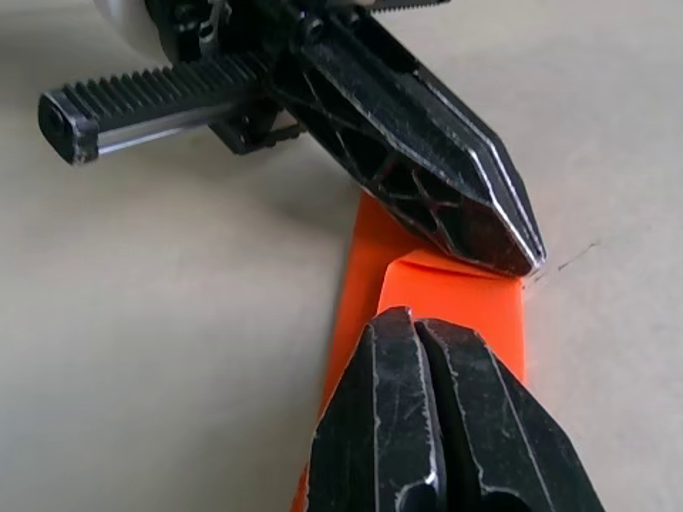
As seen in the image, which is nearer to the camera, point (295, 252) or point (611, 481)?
point (611, 481)

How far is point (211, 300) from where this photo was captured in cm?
14.0

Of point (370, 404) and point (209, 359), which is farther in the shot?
point (209, 359)

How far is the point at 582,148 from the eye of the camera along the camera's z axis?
0.537ft

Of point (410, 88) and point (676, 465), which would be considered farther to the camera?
point (410, 88)

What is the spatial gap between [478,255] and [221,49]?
0.265 ft

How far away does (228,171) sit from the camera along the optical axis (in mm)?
168

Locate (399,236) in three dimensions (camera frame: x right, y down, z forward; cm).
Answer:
(1.5, -0.5, 14.5)

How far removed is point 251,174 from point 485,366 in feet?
0.361

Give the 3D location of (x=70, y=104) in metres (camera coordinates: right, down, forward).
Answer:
(-0.054, -0.030, 0.114)

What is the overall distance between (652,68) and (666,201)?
0.205 feet

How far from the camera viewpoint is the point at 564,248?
142 mm

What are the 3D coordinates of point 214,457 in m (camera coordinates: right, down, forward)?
(-0.026, 0.041, 0.115)

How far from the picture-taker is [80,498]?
11.4cm

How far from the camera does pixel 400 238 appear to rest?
145 mm

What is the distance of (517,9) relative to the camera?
213 millimetres

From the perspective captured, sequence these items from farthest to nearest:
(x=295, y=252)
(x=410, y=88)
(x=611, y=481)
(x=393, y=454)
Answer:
(x=295, y=252) → (x=410, y=88) → (x=611, y=481) → (x=393, y=454)

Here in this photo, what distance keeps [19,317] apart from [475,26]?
17.9 centimetres

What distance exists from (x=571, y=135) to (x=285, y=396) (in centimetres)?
11.7

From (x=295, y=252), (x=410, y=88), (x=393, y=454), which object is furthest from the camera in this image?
(x=295, y=252)

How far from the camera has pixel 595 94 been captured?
0.178m

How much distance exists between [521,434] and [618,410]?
6.3cm

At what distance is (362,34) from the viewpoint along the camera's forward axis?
13.4 cm
